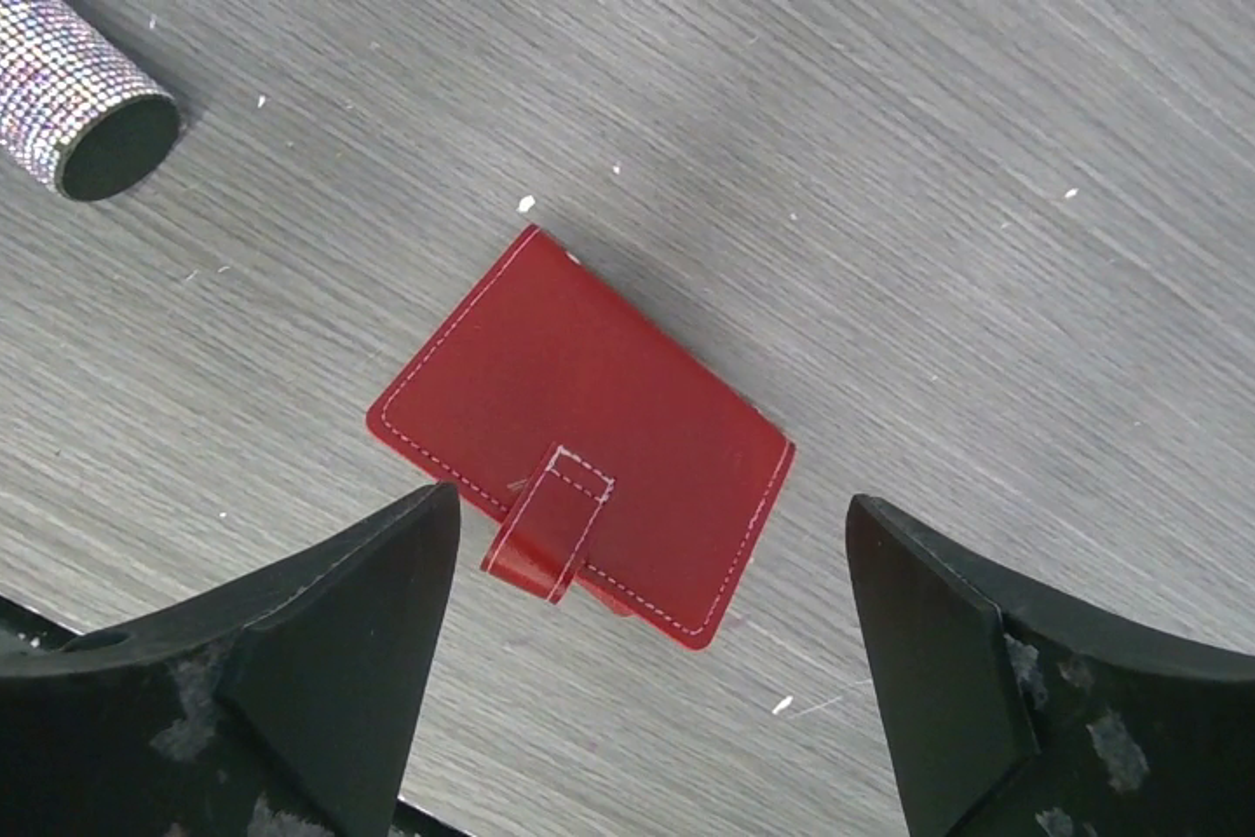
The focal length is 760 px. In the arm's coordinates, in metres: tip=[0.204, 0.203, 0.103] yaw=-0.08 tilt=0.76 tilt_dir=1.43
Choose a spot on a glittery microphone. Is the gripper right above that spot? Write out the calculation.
Glittery microphone: pixel (21, 68)
Spot straight below the gripper: (634, 459)
Error right in the picture ≈ -0.145 m
Error up in the picture ≈ 0.095 m
Picture right, in the arm's axes = (cos(yaw), sin(yaw)) = (cos(-0.08), sin(-0.08)) = (0.997, -0.080)
Picture up, in the arm's axes = (-sin(yaw), cos(yaw)) = (0.080, 0.997)
Move = error right × picture right + error up × picture up = -0.145 × (0.997, -0.080) + 0.095 × (0.080, 0.997) = (-0.137, 0.106) m
New position = tip + move = (0.204, 0.203) + (-0.137, 0.106) = (0.067, 0.309) m
Distance to move = √((-0.137)² + 0.106²) = 0.173 m
Lined up (within 0.02 m)? 0.173 ≥ 0.02, so no
